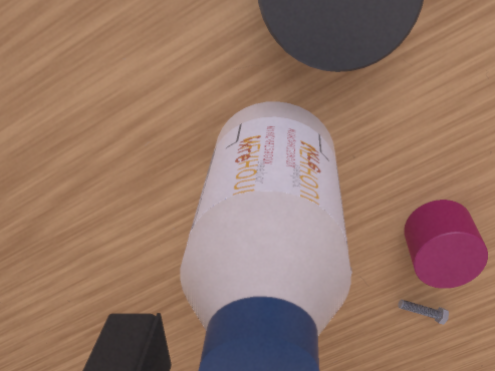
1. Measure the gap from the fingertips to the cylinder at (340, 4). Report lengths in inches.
4.0 inches.
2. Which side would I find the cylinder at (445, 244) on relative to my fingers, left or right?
Right.
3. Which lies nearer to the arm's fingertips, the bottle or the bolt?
The bottle.
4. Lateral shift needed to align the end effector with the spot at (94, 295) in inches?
4.8 inches to the left.
